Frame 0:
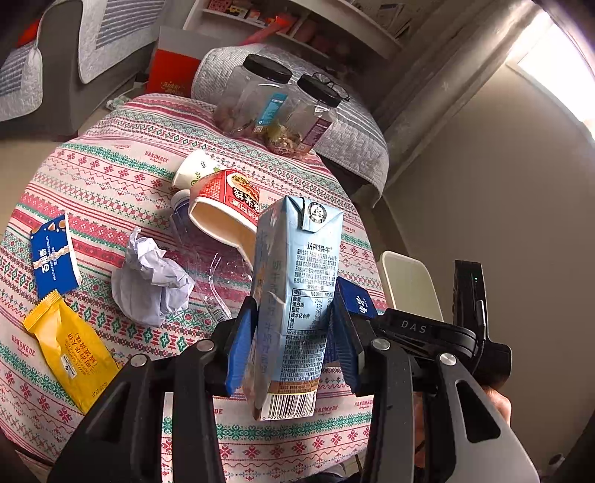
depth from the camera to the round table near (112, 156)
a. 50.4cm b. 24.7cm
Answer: b.
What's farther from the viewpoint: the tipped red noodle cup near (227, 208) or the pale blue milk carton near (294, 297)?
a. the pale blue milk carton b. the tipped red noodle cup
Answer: b.
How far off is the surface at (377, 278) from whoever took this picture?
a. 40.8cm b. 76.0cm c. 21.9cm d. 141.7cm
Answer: a.
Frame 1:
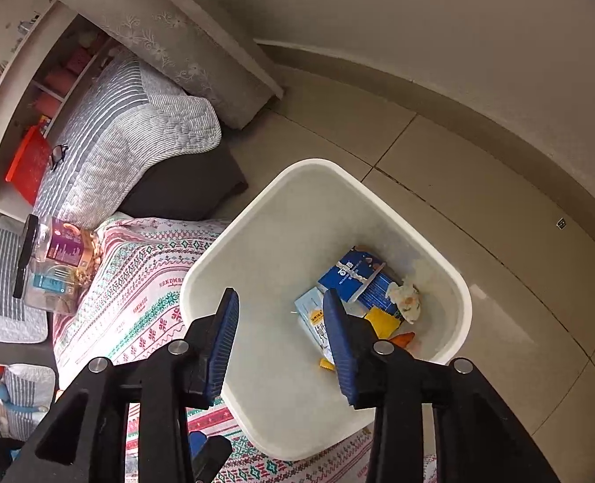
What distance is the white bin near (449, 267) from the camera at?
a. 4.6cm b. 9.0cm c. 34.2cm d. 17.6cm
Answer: d.
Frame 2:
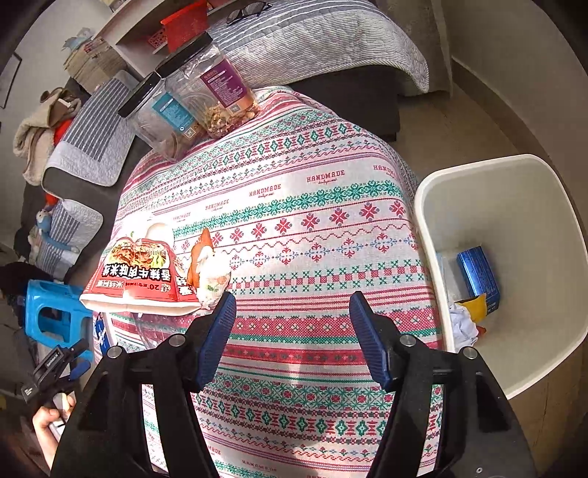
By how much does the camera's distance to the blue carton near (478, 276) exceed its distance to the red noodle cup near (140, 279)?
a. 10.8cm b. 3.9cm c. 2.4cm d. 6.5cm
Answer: a.
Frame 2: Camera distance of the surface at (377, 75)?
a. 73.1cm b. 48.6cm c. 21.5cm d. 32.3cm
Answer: d.
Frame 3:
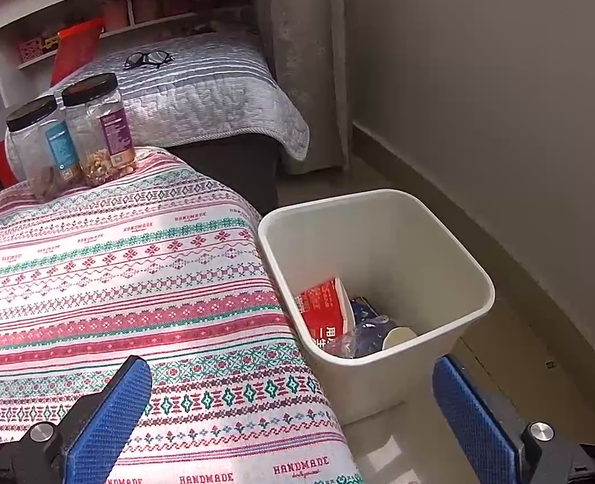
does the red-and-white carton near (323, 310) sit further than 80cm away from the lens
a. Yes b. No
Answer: b.
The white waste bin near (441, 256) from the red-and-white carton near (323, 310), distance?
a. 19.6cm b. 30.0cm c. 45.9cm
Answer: a.
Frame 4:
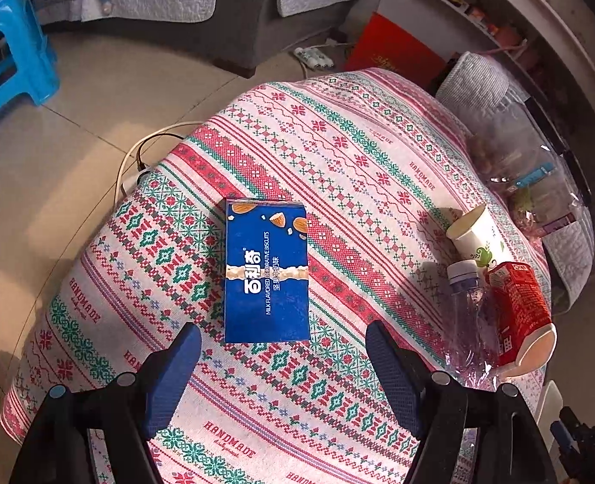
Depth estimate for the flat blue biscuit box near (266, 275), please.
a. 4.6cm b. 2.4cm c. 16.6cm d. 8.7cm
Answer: c.
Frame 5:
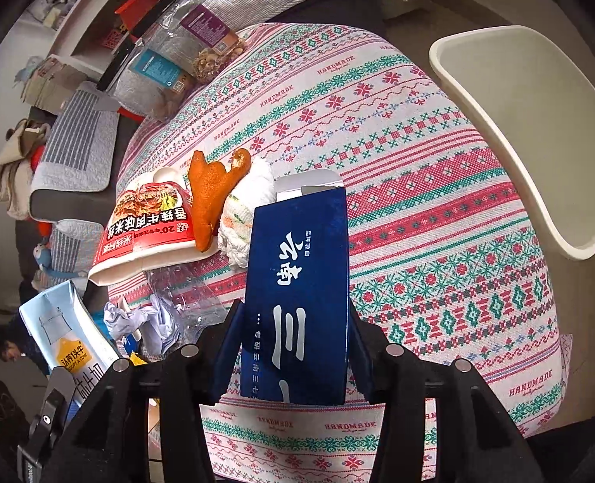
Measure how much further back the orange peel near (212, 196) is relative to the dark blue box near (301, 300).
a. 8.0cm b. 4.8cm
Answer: a.
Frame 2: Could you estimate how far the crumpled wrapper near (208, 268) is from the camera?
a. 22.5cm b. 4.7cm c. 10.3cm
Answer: a.
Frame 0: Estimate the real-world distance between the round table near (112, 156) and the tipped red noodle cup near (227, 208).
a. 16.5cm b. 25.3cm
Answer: b.
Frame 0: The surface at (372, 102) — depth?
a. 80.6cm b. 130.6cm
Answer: a.
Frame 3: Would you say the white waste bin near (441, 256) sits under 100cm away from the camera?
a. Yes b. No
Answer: a.
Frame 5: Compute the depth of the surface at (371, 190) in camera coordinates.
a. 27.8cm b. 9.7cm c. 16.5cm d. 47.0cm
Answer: c.
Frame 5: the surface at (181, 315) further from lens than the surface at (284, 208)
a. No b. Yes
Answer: b.
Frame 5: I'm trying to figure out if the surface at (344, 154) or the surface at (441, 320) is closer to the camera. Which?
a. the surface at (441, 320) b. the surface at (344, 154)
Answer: a.
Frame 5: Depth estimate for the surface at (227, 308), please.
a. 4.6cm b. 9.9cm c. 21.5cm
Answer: c.
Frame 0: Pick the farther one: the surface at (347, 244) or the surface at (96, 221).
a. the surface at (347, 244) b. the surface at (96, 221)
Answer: a.
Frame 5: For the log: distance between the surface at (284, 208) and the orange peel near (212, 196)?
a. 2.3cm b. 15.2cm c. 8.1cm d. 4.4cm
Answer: c.
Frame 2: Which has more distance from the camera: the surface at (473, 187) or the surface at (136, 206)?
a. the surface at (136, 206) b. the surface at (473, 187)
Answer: a.
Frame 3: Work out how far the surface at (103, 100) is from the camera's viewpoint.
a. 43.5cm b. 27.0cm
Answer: a.
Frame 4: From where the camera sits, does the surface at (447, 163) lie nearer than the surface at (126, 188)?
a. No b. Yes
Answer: b.
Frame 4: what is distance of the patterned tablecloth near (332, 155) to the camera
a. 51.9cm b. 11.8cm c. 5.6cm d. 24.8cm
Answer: d.
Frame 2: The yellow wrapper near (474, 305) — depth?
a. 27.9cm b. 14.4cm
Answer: a.
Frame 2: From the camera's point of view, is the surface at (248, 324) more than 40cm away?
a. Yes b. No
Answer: b.
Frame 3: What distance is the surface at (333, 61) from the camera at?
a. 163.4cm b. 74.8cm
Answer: b.
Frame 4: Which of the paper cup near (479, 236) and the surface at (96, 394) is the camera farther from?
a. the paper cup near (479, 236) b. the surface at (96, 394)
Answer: a.
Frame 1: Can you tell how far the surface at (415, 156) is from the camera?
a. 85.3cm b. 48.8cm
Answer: b.
